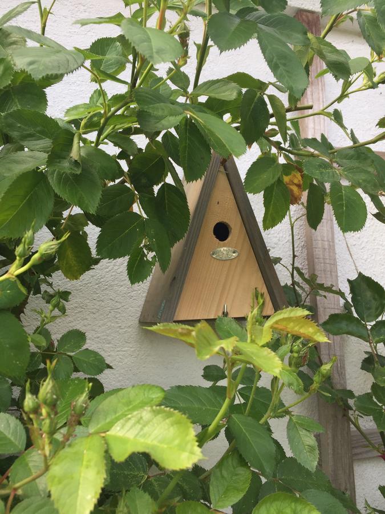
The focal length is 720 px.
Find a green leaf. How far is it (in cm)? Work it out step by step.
Position in the image: (155, 437)
Edge pixels: (108, 432), (197, 444)
Span in pixels = √((197 - 108)² + (444 - 432)²) = 90 px
True span ≈ 6.7 cm
Distance = focal length × true span / span in pixels = 720 × 6.7 / 90 = 53.6 cm
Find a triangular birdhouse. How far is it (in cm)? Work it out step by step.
Position in the image: (215, 256)
Edge pixels: (195, 319), (233, 159)
Span in pixels = √((233 - 195)² + (319 - 159)²) = 164 px
True span ≈ 22.1 cm
Distance = focal length × true span / span in pixels = 720 × 22.1 / 164 = 97.0 cm
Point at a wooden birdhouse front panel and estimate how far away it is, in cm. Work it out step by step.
Position in the image: (221, 262)
Edge pixels: (218, 315), (222, 168)
Span in pixels = √((222 - 218)² + (315 - 168)²) = 147 px
True span ≈ 19.9 cm
Distance = focal length × true span / span in pixels = 720 × 19.9 / 147 = 97.5 cm
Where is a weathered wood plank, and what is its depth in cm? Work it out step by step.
Position in the image: (327, 305)
Edge pixels: (303, 11), (340, 487)
Span in pixels = √((340 - 303)² + (487 - 11)²) = 477 px
True span ≈ 81.3 cm
Distance = focal length × true span / span in pixels = 720 × 81.3 / 477 = 122.7 cm
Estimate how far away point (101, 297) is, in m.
1.134
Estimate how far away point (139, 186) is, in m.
0.806
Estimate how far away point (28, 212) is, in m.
0.701
